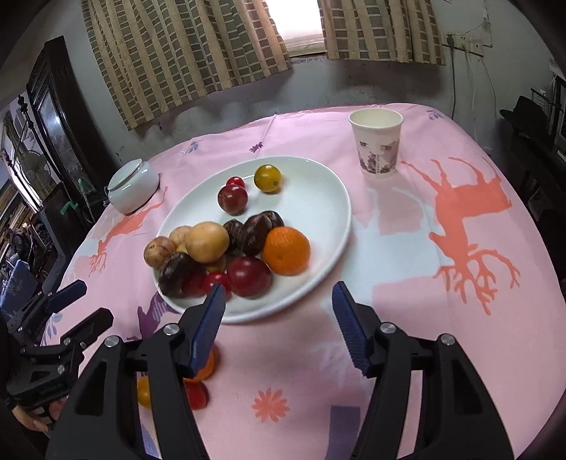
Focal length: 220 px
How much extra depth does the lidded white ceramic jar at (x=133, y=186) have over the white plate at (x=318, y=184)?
Depth difference is 4.4 in.
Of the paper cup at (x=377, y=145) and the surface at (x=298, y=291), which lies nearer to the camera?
the surface at (x=298, y=291)
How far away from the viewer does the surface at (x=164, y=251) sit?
Depth: 8.7 in.
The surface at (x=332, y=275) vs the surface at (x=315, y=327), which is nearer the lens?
Looks like the surface at (x=315, y=327).
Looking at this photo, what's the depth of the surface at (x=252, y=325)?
It's roughly 7.6 in from the lens.
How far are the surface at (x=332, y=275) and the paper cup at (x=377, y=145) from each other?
About 6.4 in.
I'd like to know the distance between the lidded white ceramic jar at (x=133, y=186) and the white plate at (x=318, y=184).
Close to 15.2 in.
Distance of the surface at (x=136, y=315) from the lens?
Estimated at 9.0 in.
